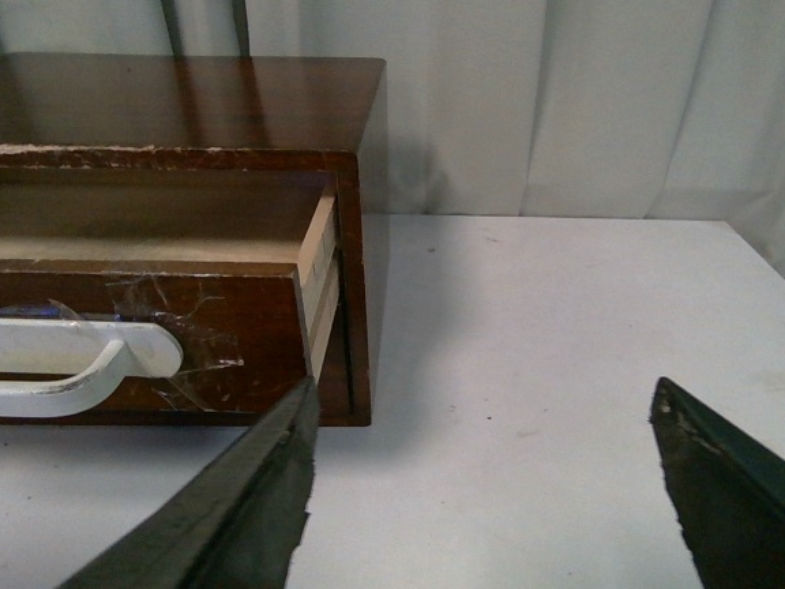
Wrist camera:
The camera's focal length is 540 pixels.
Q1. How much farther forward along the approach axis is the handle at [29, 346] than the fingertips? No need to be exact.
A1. 103 mm

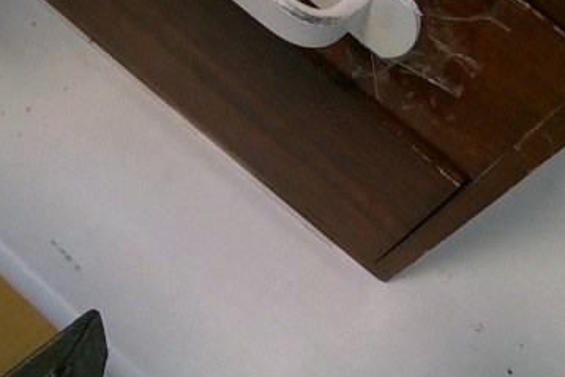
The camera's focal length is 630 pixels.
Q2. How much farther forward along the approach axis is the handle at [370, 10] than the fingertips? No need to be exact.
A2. 149 mm

